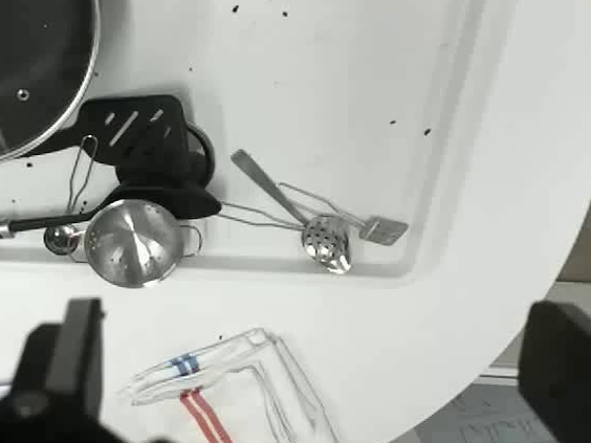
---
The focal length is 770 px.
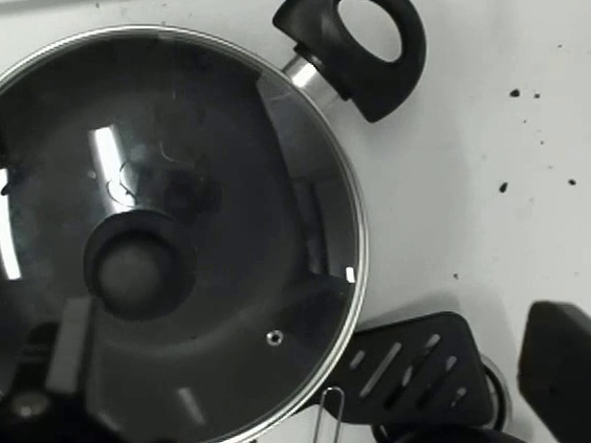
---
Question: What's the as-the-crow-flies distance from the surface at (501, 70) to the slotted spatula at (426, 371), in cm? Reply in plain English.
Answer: roughly 20.2 cm

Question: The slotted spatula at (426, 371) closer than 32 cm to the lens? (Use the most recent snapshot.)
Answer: No.

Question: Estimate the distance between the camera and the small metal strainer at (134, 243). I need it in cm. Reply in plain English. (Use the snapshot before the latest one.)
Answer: The camera is 71.4 cm from the small metal strainer at (134, 243).

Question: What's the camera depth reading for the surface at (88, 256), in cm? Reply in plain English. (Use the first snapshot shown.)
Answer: Around 73.0 cm.

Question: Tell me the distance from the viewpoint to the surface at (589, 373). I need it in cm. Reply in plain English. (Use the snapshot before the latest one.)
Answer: Looks like 14.6 cm.

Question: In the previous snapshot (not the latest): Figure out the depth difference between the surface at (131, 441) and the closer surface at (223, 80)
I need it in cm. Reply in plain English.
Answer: Close to 20.5 cm.

